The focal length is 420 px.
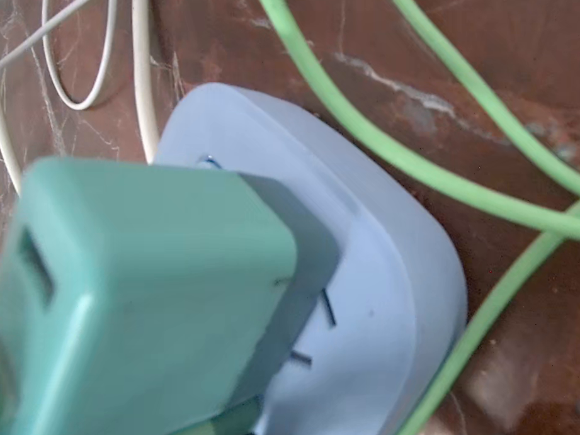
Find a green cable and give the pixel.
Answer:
[468, 340]

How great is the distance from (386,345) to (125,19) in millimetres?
194

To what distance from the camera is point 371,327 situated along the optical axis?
0.081 metres

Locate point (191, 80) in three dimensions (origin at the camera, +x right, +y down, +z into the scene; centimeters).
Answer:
(-3.6, -5.0, 17.6)

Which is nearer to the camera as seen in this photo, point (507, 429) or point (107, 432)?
point (107, 432)

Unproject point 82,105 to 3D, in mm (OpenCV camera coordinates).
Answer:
(-100, -53, 237)

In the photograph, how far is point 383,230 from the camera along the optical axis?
0.264 feet

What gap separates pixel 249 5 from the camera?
5.96 inches

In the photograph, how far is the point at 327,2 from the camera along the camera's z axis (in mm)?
127

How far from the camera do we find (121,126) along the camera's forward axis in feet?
0.704

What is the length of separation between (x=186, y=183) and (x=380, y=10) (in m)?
0.075

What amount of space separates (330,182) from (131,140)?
0.144 metres

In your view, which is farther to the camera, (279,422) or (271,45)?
(271,45)

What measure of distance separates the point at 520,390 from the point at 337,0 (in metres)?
0.109

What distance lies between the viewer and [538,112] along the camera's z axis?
3.34 inches

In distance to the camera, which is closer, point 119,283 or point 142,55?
point 119,283

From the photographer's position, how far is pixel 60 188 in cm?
6.1

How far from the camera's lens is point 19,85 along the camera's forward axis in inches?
11.94
